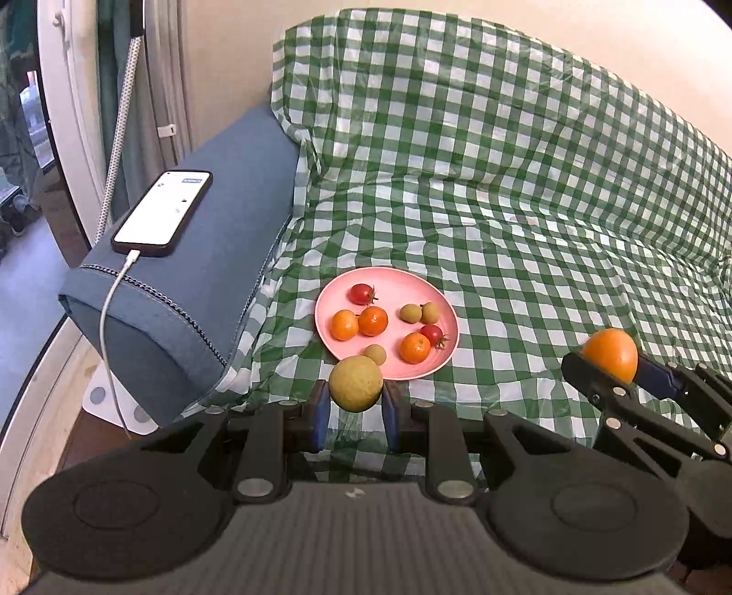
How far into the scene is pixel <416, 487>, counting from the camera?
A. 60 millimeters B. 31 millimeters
A.

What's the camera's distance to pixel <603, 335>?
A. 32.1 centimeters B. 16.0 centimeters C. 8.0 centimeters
B.

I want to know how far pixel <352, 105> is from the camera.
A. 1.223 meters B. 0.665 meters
B.

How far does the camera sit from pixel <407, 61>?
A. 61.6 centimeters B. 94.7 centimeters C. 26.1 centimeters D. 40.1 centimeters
A.

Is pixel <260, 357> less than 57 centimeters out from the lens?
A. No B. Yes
B.

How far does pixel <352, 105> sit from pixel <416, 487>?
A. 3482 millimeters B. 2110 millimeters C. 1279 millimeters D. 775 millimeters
D.

